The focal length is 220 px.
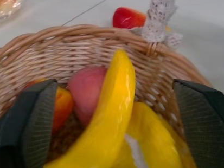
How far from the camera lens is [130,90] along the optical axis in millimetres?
171

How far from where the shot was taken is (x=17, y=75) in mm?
195

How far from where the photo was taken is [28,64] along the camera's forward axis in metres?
0.199

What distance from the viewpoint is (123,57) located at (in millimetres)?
189

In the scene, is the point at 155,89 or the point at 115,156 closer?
the point at 115,156

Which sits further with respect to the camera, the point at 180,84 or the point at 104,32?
the point at 104,32

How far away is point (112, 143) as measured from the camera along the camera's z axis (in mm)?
150

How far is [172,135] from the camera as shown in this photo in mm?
174

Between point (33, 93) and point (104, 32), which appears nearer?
point (33, 93)

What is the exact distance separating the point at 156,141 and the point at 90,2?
1.099 ft

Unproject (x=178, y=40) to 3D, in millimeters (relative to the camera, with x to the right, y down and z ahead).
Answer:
(59, -39, 194)

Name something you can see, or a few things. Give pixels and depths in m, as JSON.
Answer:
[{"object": "banana", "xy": [107, 125], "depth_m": 0.155}]

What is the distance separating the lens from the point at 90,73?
0.200 meters

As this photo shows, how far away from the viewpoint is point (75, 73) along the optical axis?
0.671 ft

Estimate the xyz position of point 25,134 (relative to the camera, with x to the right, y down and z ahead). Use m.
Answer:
(-0.026, 0.015, 0.062)

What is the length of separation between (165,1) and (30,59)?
12.9cm

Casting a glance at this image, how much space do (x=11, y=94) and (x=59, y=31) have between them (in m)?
0.076

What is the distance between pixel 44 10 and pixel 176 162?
336 millimetres
